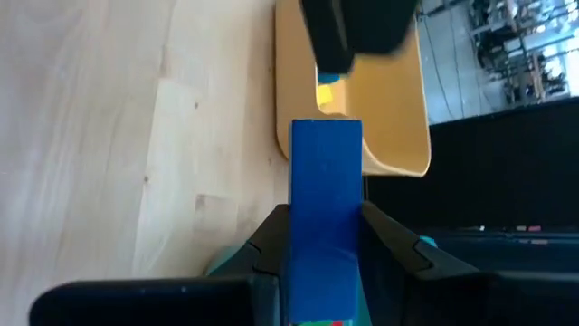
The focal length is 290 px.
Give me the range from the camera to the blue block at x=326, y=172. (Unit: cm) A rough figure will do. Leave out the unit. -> 10
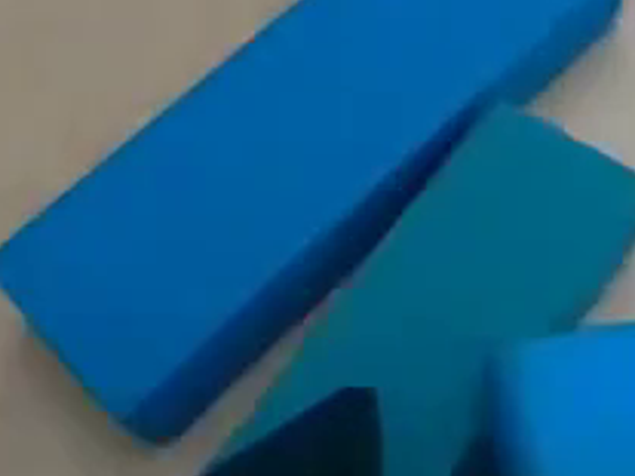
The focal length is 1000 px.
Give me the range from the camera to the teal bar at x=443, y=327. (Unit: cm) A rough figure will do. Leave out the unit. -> 10
